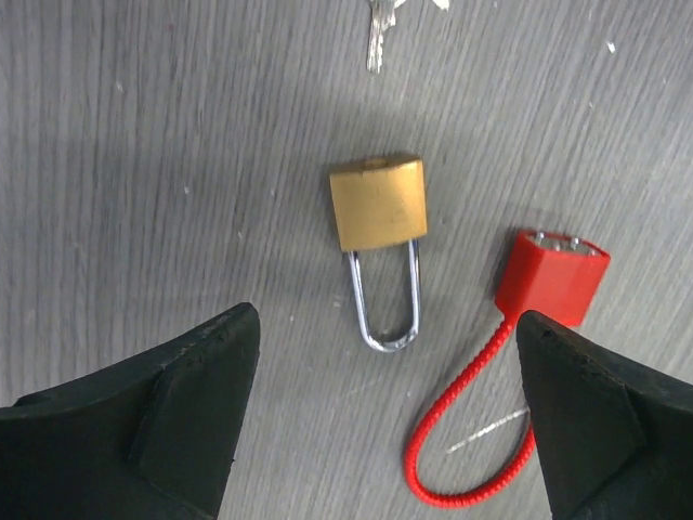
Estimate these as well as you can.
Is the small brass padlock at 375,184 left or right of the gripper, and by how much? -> Left by 0.1in
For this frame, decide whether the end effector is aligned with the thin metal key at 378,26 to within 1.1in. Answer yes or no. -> No
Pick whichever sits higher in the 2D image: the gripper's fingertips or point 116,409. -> The gripper's fingertips
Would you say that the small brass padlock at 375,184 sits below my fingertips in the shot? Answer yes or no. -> No
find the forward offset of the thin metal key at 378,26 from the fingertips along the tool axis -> About 2.3in
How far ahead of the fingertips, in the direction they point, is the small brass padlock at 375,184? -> About 1.0in
